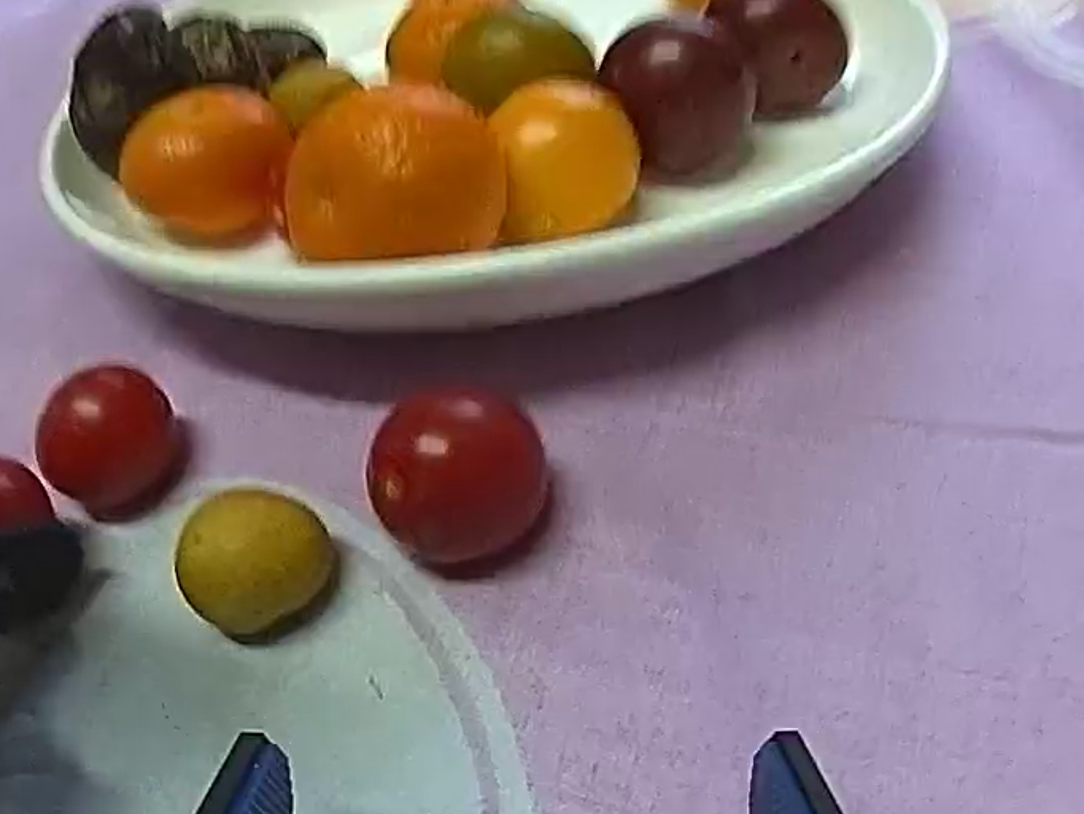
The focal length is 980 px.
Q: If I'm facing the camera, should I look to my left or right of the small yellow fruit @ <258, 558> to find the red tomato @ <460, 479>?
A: Left
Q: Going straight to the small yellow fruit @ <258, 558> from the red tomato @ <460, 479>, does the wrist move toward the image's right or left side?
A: Left
